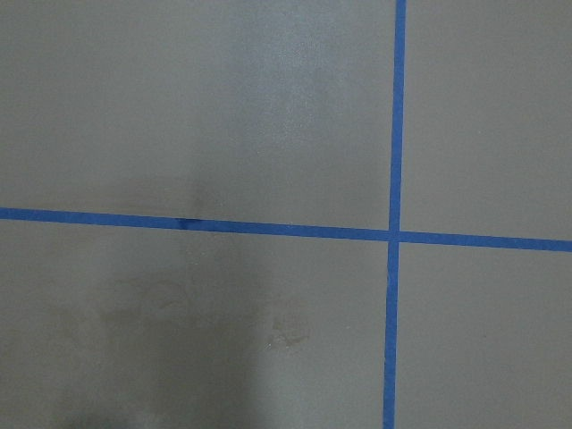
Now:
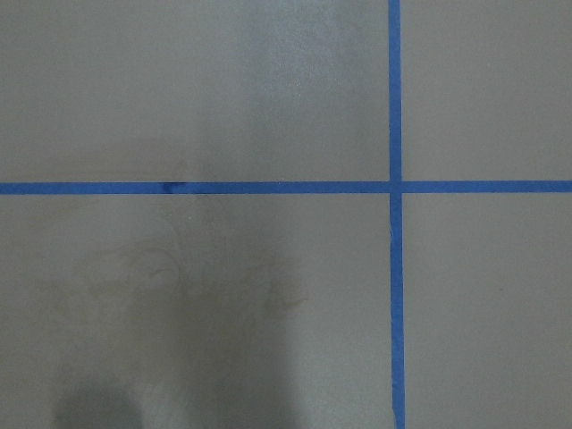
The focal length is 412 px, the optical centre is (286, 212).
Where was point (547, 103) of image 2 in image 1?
[529, 169]
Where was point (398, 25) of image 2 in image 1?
[401, 91]
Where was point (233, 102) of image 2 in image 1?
[250, 149]
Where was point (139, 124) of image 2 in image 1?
[161, 163]
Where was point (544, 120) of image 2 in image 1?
[526, 184]
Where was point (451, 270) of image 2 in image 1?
[441, 315]
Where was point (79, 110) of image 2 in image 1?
[103, 146]
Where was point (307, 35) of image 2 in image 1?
[321, 94]
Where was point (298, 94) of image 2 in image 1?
[309, 146]
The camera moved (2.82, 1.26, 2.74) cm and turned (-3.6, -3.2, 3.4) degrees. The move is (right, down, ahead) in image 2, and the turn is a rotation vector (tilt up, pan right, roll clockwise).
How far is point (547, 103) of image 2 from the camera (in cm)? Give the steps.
Same point in image 1: (529, 169)
Lens distortion: small
With the camera's turn undone = (529, 169) rotated by (3.6, 3.2, -3.4) degrees = (560, 125)
Parallax in y = 125 - 103 = 22 px
Pixels from centre = 125 - 212 = -87 px
Depth = (focal length · move down - pixels from centre · move ahead) / parallax = (412 · 1.26 - (-87) · 2.74) / 22 = (519.12 - (-238.38)) / 22 = 757.5 / 22 = 34.4 cm
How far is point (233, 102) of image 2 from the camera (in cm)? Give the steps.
Same point in image 1: (250, 149)
Lens distortion: small
With the camera's turn undone = (250, 149) rotated by (3.6, 3.2, -3.4) degrees = (268, 124)
Parallax in x = 268 - 233 = 35 px
Pixels from centre = 268 - 286 = -18 px
Depth = (focal length · move right - pixels from centre · move ahead) / parallax = (412 · 2.82 - (-18) · 2.74) / 35 = (1161.84 - (-49.32)) / 35 = 1211.16 / 35 = 34.6 cm
